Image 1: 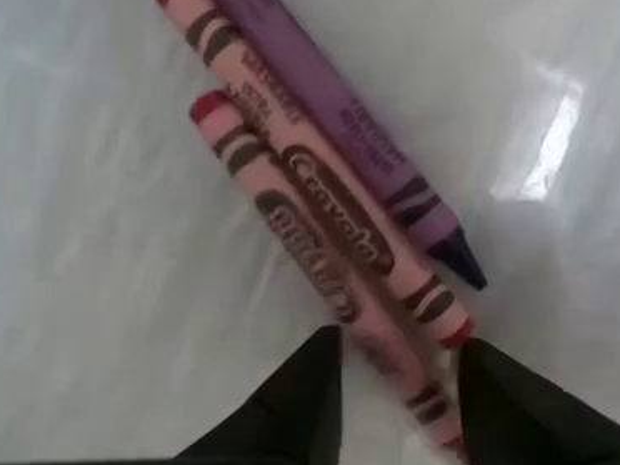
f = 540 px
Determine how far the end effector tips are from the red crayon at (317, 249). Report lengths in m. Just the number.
0.029
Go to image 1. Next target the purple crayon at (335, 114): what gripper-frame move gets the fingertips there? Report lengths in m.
left: 0.013, up: 0.047, forward: 0.005
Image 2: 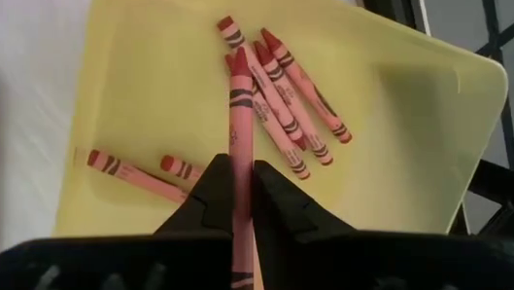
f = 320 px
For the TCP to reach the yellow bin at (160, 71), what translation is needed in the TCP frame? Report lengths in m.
left: 0.035, up: 0.024, forward: 0.057
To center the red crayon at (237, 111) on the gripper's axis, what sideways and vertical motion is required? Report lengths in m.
left: 0.002, up: 0.022
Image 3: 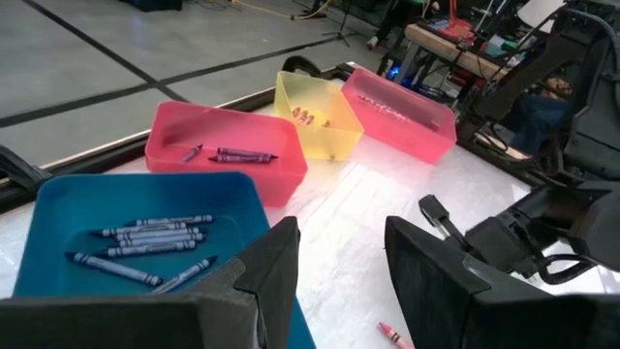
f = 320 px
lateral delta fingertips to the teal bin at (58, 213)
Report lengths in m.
left: 0.238
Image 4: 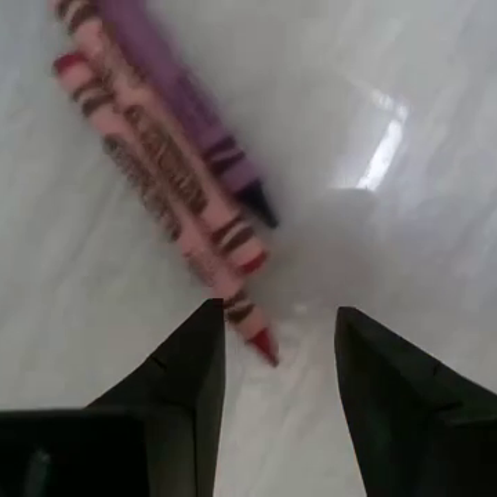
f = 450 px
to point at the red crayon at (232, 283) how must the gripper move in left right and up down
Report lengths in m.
left: 0.011, up: 0.008
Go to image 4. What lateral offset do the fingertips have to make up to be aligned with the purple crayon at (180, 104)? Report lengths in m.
left: 0.024
